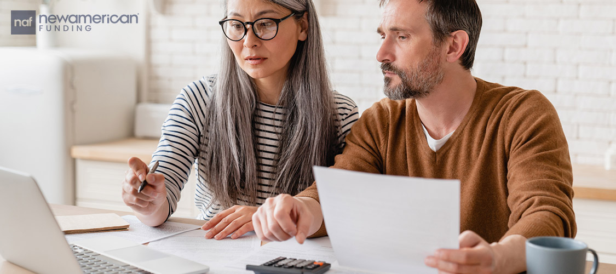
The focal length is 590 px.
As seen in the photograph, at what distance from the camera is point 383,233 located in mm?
996

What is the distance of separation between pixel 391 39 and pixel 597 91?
66.3 inches

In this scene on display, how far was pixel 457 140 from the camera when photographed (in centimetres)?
156

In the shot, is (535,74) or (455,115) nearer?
(455,115)

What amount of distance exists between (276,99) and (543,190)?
0.89m

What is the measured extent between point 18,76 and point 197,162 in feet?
5.55

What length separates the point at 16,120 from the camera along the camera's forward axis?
312 centimetres

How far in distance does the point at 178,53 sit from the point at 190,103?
5.64 ft

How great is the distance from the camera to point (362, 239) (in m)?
1.04

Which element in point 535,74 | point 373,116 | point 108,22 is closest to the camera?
point 373,116

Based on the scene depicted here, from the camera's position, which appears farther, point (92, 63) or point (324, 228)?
point (92, 63)

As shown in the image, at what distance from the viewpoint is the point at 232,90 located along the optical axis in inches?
71.9

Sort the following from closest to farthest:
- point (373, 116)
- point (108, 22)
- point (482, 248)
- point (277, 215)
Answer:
point (482, 248), point (277, 215), point (373, 116), point (108, 22)

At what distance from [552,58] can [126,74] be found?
2303 millimetres

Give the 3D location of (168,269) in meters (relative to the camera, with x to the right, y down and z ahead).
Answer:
(-0.27, 0.26, 1.14)

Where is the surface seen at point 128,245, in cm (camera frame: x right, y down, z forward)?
(-40, 24, 130)

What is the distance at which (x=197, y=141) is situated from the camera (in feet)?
6.03

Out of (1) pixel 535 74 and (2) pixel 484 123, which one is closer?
(2) pixel 484 123

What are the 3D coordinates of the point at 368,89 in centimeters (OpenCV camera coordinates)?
(32, -25, 313)

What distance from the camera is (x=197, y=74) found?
342 centimetres

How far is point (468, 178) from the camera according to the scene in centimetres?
154

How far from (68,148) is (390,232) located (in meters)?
2.54

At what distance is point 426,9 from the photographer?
1545mm
